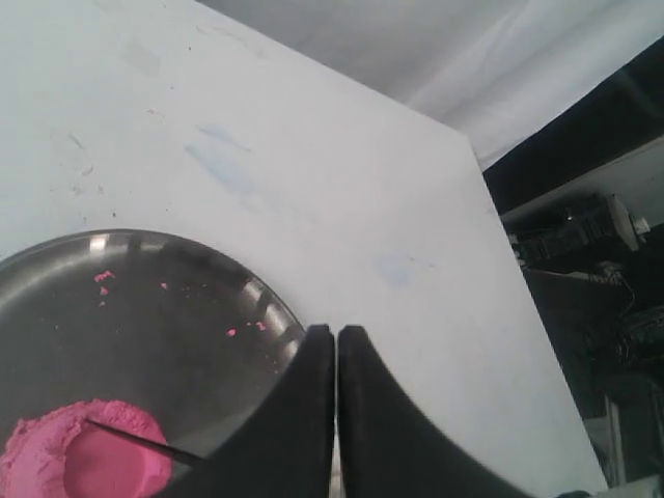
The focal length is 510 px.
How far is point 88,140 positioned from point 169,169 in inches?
2.36

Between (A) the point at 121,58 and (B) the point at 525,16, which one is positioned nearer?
(A) the point at 121,58

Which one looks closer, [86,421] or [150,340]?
[86,421]

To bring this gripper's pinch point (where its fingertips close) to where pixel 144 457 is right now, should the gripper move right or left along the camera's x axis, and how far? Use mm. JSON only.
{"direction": "left", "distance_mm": 92}

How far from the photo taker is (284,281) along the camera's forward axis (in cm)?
42.4

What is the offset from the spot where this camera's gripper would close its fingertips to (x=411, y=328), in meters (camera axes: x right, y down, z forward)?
(0.080, 0.072, 0.398)

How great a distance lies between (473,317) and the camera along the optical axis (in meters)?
0.618

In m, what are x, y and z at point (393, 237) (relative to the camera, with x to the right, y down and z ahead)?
(0.071, 0.013, 0.574)

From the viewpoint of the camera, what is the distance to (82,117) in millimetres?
365

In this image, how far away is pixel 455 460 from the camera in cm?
6.7

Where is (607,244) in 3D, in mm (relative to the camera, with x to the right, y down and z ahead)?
(1284, 87, 2393)

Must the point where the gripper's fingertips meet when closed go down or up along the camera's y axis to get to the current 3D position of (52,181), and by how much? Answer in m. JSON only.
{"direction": "up", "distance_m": 0.060}

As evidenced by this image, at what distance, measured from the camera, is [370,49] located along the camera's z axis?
75.1cm

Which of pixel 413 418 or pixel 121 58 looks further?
pixel 121 58

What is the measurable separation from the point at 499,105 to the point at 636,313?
2433mm

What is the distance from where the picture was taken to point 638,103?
1933 mm

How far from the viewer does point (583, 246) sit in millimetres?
2387

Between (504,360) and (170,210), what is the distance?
1.469 feet

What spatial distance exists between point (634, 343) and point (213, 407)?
315.0cm

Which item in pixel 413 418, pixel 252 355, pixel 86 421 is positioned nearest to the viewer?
pixel 413 418

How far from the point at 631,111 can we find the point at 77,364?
2.165 m

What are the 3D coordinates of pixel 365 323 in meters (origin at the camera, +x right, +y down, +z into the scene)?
(0.032, 0.090, 0.471)

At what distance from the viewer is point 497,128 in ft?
3.209

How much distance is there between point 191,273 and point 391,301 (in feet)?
0.750

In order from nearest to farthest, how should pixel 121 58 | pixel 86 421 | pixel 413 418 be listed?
pixel 413 418 < pixel 86 421 < pixel 121 58

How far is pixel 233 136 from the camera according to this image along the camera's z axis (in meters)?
0.467

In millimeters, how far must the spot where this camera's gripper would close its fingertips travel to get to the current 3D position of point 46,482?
178
